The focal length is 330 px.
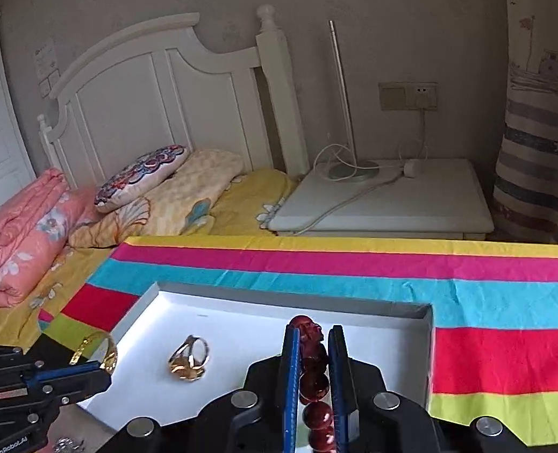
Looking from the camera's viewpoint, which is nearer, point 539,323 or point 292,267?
point 539,323

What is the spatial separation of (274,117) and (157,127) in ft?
1.742

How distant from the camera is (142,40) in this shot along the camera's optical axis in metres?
1.063

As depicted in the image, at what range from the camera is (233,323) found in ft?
1.029

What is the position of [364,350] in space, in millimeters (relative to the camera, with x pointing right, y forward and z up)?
(69, 250, -100)

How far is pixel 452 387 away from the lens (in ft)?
0.651

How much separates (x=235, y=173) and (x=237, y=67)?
366 mm

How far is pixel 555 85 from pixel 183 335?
782 millimetres

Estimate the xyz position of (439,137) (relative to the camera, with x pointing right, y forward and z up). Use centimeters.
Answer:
(49.4, 92.7, 28.8)

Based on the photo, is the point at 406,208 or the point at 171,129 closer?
the point at 406,208

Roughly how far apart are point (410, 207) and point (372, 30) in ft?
1.840

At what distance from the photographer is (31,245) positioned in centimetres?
91.4

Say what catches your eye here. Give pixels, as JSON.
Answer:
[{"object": "gold bangle", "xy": [96, 349]}, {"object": "dark red bead bracelet", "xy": [316, 389]}]

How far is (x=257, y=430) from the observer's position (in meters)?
0.065

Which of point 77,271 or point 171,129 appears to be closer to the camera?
point 77,271

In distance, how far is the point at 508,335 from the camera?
0.219m

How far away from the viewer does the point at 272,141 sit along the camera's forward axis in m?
1.137

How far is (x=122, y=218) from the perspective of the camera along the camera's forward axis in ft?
3.127
